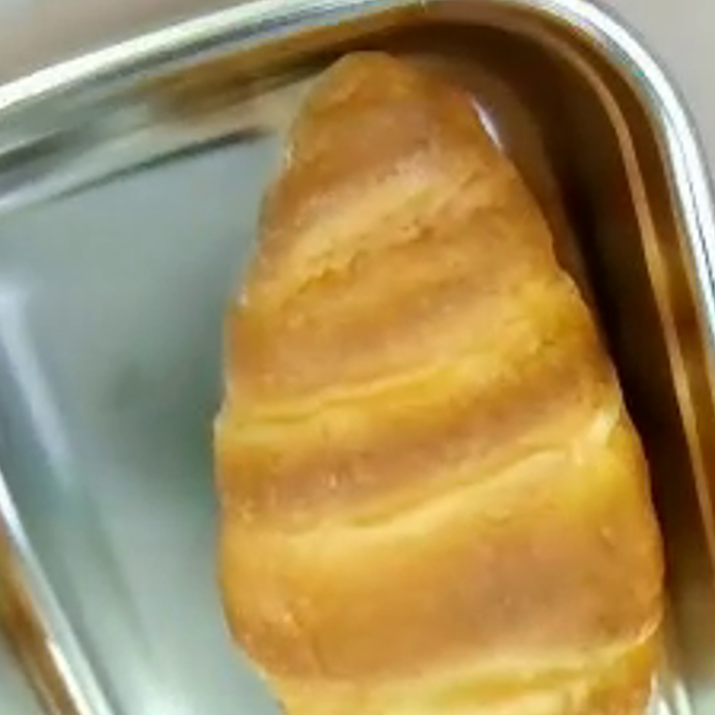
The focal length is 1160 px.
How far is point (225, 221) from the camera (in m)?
0.18
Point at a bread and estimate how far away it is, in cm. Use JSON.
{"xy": [442, 579], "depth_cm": 15.8}
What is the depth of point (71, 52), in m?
0.17
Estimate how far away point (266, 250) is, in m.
0.16
